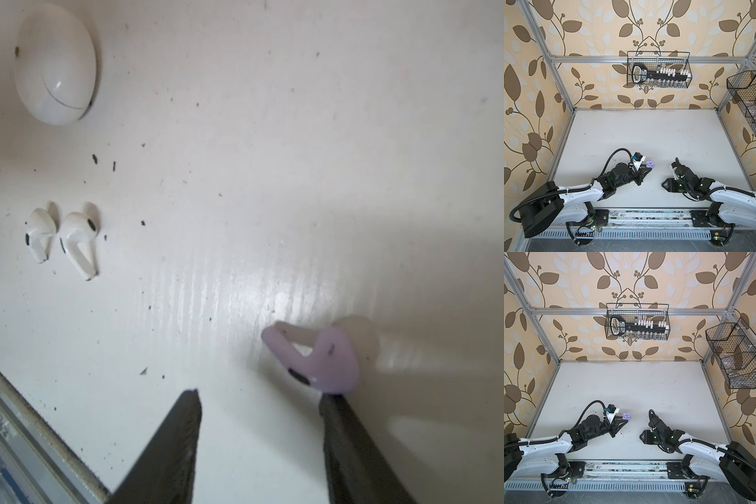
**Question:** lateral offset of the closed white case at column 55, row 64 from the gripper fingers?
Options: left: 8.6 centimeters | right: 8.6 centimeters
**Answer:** left: 8.6 centimeters

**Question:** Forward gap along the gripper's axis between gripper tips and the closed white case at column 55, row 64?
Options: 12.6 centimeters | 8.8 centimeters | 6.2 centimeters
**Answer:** 8.8 centimeters

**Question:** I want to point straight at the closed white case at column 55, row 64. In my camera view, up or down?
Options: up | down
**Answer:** up

